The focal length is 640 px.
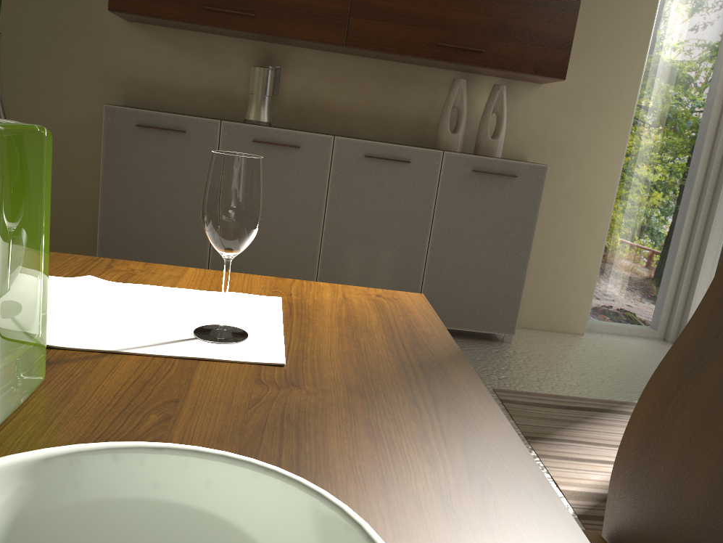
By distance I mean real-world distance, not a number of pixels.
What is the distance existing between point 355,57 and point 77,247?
191cm

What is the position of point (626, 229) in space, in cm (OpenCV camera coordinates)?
(167, -27, 405)

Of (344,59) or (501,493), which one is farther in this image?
(344,59)

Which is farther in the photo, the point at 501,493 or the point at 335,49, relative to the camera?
the point at 335,49

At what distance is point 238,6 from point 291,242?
1197 mm

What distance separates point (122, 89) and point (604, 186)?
9.25 ft

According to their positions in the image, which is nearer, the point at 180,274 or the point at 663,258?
the point at 180,274

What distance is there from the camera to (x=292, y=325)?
0.92 meters

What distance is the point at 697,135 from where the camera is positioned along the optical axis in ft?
13.0

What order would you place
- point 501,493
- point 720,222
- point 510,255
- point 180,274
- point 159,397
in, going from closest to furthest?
1. point 501,493
2. point 159,397
3. point 180,274
4. point 510,255
5. point 720,222

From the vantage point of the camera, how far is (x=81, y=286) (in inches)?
36.8

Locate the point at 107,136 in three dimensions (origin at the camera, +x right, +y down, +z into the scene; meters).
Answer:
(-1.28, -0.68, 3.23)

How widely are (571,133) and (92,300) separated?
11.2ft

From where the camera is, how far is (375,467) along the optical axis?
0.56 metres

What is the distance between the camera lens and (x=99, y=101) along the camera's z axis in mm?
3510

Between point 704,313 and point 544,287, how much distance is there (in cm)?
303

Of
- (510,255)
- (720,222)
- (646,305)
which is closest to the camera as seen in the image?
(510,255)

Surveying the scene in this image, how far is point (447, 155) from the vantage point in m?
3.39

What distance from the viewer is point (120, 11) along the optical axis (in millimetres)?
3106

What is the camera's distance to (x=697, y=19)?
3.79 metres

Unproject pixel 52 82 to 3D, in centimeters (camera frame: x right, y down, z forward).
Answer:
(-167, -102, 347)

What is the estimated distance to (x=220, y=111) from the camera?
3.57 m

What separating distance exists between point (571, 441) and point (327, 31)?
221 centimetres
